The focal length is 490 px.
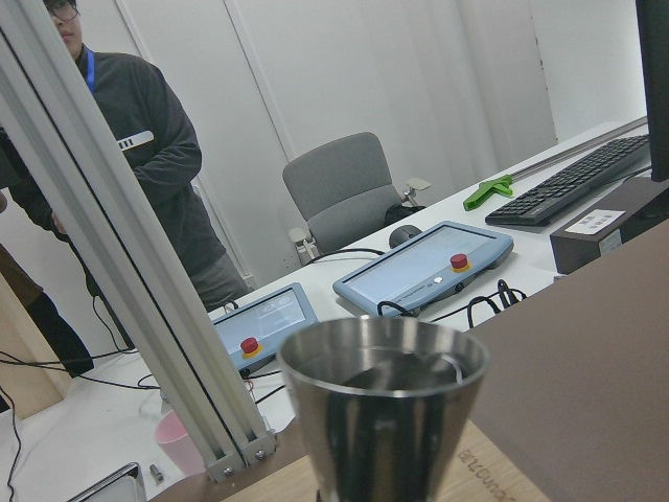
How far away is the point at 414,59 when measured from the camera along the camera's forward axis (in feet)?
8.190

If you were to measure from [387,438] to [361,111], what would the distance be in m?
2.421

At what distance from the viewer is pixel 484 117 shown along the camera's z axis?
2300 millimetres

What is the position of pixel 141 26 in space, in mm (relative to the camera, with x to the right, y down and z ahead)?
(-819, -962, 2053)

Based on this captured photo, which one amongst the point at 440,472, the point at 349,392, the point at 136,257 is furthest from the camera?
the point at 136,257

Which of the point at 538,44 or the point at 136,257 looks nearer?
the point at 136,257

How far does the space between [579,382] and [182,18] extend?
220.3 centimetres

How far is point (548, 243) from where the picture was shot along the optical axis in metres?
0.875

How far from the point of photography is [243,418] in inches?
17.86

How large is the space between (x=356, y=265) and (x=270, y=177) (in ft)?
4.578

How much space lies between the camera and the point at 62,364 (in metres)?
1.063

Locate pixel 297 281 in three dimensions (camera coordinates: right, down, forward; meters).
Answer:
(-0.088, 0.065, 1.134)

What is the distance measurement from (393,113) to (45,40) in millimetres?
2319

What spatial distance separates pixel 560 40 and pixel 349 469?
2000mm

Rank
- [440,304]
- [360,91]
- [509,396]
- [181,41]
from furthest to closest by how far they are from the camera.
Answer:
[360,91] → [181,41] → [440,304] → [509,396]

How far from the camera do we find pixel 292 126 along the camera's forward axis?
236.2 centimetres

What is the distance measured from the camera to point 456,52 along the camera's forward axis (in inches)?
85.88

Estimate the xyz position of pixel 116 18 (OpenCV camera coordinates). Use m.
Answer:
(-0.913, -0.984, 2.023)

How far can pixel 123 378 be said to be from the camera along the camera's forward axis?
1003mm

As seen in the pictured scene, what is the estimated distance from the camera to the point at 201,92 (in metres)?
2.188

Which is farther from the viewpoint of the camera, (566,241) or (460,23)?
(460,23)

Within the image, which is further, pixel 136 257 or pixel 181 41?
pixel 181 41

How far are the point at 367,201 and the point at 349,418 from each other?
1.921 metres
